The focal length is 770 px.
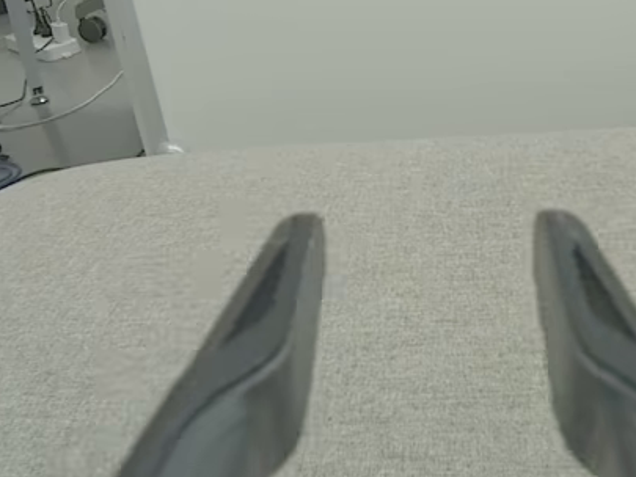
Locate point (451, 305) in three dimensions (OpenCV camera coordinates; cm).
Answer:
(5.8, 2.8, 32.9)

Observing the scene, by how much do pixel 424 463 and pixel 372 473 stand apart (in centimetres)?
1.8

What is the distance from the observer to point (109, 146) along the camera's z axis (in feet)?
5.000

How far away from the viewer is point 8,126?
1.671 m

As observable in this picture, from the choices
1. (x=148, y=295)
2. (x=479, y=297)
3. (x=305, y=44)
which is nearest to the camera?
(x=479, y=297)

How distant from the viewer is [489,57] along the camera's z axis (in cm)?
69.5

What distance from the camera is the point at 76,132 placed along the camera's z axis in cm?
160.2

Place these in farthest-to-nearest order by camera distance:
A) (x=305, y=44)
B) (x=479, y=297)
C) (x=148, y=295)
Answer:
(x=305, y=44) → (x=148, y=295) → (x=479, y=297)

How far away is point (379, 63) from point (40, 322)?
0.443 m

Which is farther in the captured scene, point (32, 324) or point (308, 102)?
point (308, 102)

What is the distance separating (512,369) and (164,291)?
0.172m

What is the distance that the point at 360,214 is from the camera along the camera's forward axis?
407 mm

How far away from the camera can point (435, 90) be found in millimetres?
725

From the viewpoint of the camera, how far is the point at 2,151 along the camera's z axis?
4.971 ft

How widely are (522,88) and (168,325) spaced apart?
1.553 ft

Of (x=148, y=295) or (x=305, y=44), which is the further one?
(x=305, y=44)

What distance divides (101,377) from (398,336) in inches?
4.91

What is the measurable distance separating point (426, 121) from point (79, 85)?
50.31 inches

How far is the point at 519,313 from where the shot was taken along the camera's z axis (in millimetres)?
319

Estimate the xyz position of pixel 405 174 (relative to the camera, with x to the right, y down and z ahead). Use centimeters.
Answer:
(5.1, -3.7, 44.2)

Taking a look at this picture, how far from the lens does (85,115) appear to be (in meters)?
1.667

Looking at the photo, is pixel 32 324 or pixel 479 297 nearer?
pixel 479 297

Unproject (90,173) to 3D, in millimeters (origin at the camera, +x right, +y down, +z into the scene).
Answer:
(-153, -45, 534)
